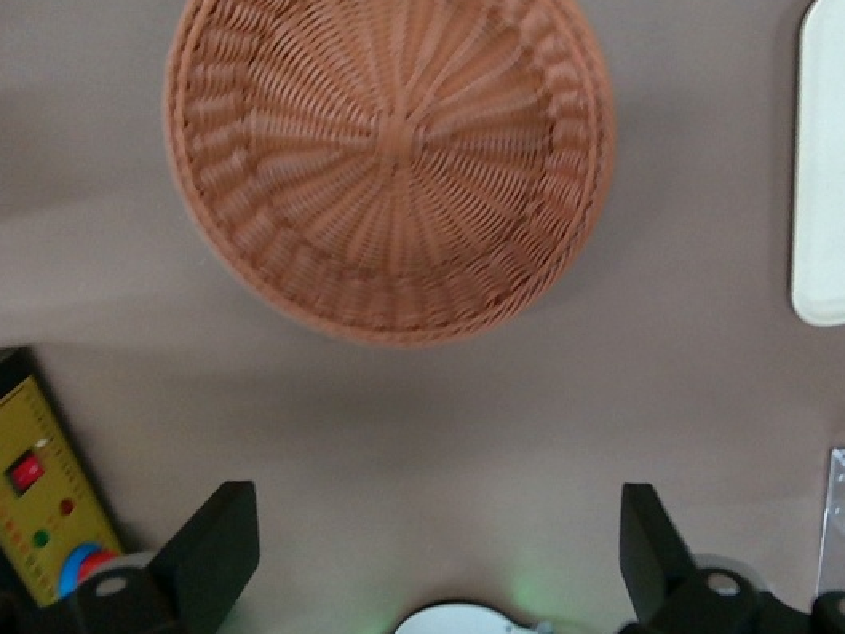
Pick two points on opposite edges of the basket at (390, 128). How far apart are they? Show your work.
Physical span ≈ 28.7 cm
Edges: (165, 124), (612, 124)
Span in the image = 612 - 165 = 447 px
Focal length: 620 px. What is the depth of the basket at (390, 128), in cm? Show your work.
Distance = focal length × physical span / span in the image = 620 × 28.7 / 447 = 39.8 cm
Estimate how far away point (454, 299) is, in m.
0.473
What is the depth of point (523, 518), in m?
0.619
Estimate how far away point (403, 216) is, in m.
0.471
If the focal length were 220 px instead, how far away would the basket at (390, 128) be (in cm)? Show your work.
Distance = focal length × physical span / span in the image = 220 × 28.7 / 447 = 14.1 cm
